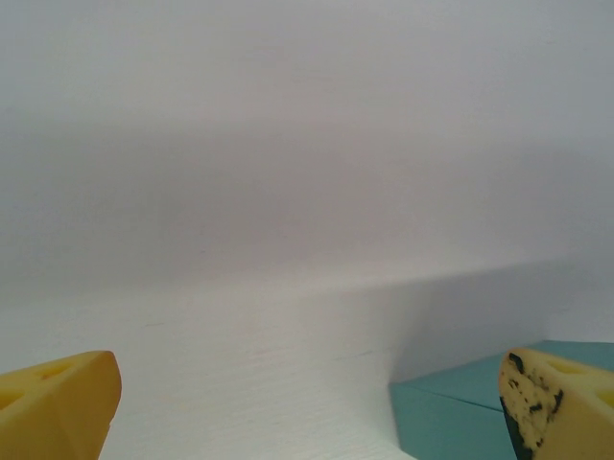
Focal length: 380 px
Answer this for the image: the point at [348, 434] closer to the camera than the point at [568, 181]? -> yes
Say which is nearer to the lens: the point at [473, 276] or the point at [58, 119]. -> point at [58, 119]
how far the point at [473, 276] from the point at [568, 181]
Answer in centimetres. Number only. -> 15
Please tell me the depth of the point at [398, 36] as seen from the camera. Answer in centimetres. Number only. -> 31
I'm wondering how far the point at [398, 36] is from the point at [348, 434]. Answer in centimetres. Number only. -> 30
